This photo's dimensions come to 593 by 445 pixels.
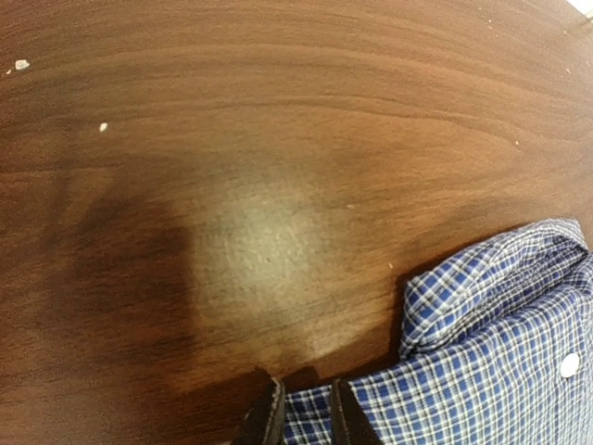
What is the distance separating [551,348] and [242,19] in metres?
0.20

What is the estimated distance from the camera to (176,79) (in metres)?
0.10

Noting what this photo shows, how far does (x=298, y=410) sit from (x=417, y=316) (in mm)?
54

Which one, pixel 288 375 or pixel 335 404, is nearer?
pixel 335 404

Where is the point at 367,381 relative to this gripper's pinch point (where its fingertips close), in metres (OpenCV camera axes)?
(0.021, -0.001, 0.005)

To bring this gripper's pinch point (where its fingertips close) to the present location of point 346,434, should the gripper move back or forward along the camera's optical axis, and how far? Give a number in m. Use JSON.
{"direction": "back", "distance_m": 0.030}

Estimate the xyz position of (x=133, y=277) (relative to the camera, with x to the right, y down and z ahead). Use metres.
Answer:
(-0.055, 0.015, 0.090)

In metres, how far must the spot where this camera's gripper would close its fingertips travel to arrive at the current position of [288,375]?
0.01

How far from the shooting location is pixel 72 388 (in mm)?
78

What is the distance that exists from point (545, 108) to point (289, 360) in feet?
0.80

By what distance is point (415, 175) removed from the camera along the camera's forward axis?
0.13 metres

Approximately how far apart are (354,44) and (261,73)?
48 millimetres

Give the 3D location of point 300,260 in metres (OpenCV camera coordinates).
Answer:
(-0.001, 0.010, 0.107)

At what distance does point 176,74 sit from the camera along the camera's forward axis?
0.10 metres

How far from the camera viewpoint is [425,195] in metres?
0.13

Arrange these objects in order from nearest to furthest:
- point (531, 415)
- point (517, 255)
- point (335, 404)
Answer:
1. point (335, 404)
2. point (531, 415)
3. point (517, 255)

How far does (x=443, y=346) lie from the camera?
0.353 feet

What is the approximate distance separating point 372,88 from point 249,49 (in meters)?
0.05

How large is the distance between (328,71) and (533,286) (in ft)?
0.48

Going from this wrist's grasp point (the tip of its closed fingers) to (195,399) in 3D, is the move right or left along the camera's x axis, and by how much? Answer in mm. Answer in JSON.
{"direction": "left", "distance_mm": 38}

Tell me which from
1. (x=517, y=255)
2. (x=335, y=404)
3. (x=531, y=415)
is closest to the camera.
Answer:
(x=335, y=404)

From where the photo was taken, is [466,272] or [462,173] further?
[462,173]

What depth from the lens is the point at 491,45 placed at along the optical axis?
16.0cm

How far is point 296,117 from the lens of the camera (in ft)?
0.36

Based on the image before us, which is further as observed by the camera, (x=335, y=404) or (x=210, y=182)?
(x=210, y=182)

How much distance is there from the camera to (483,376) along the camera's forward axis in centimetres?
9.6

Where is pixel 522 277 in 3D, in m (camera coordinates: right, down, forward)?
(0.112, 0.023, 0.132)
